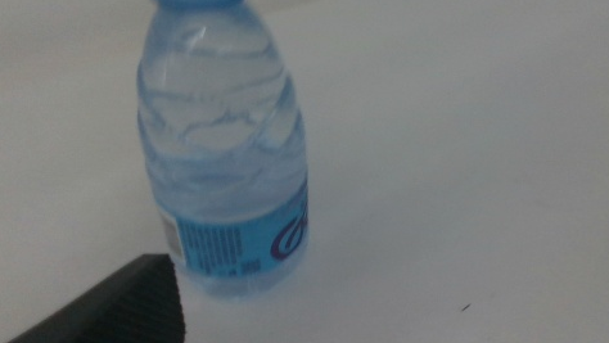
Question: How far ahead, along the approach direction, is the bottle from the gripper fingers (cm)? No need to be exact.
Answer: 9cm.

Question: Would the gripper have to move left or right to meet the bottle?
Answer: Left.

